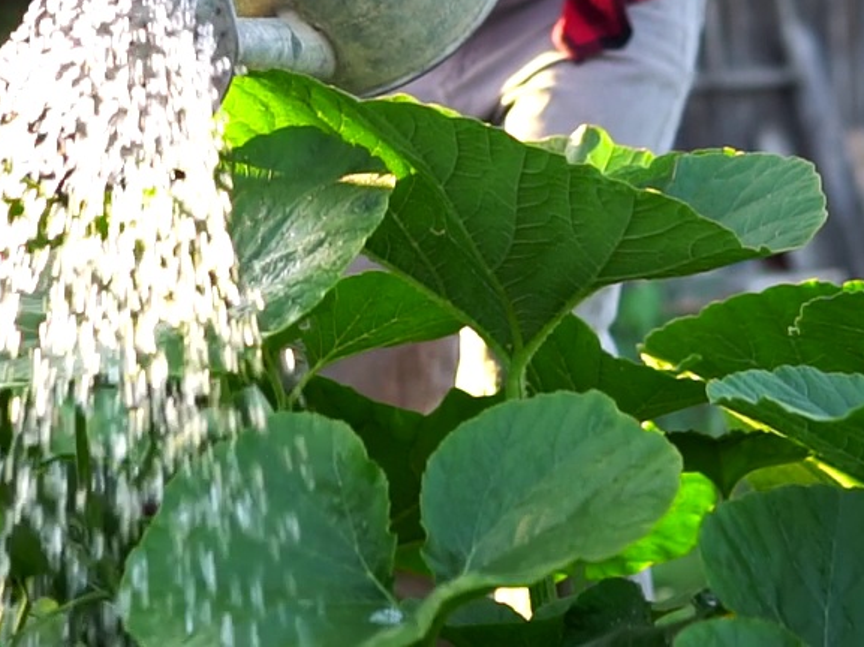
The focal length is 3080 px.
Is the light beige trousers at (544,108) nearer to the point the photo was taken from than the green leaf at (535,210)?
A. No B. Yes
A
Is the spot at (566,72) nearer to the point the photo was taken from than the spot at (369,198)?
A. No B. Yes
A
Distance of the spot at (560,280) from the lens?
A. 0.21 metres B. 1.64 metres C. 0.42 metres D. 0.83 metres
B
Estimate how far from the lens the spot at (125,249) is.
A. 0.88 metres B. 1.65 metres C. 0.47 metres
B
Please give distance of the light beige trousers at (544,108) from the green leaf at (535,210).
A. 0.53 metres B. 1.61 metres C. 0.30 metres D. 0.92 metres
D
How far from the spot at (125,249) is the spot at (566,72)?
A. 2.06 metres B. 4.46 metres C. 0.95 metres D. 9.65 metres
C
